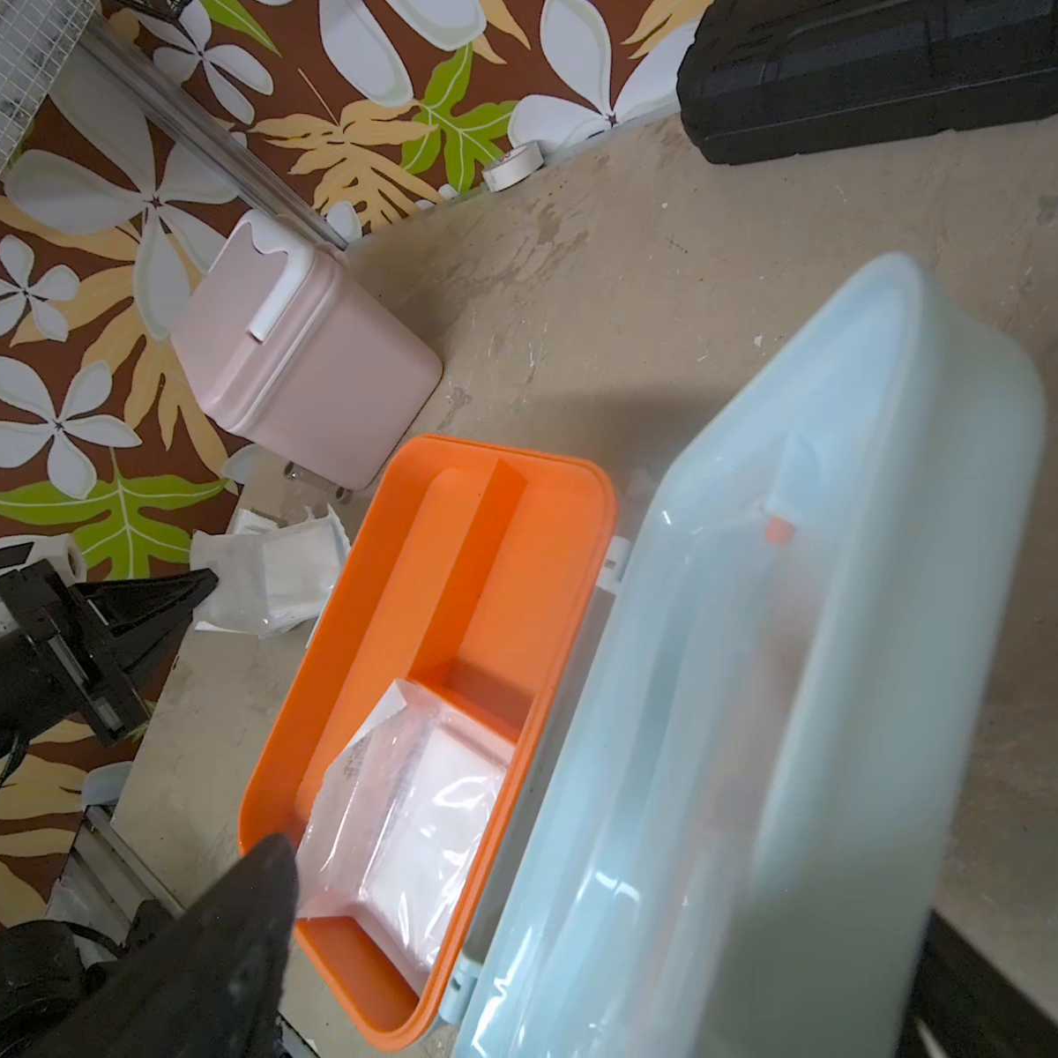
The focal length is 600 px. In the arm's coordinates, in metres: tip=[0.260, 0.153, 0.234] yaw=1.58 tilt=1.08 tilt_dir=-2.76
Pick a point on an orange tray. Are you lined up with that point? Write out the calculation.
Orange tray: at (458, 604)
Going straight down, the gripper lands at: (846, 876)
Offset right in the picture ~ -0.140 m
Offset up in the picture ~ 0.112 m
Picture right, in the arm's axes = (cos(yaw), sin(yaw)) = (cos(1.58), sin(1.58)) = (-0.009, 1.000)
Picture up, in the arm's axes = (-sin(yaw), cos(yaw)) = (-1.000, -0.009)
Move = offset right * picture right + offset up * picture up = -0.140 * (-0.009, 1.000) + 0.112 * (-1.000, -0.009) = (-0.111, -0.141) m
Goal = tip + move = (0.260, 0.153) + (-0.111, -0.141) = (0.149, 0.012) m
Length of the move = sqrt((-0.111)**2 + (-0.141)**2) = 0.179 m
Lined up (within 0.02 m)? 0.179 >= 0.02, so no
